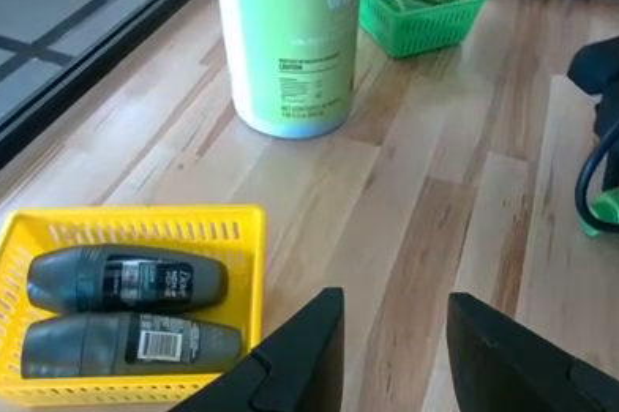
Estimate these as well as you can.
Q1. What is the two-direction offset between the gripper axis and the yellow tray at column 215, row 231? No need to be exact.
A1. Left: 10 centimeters, down: 5 centimeters.

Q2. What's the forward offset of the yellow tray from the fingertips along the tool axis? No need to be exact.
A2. Roughly 21 centimeters.

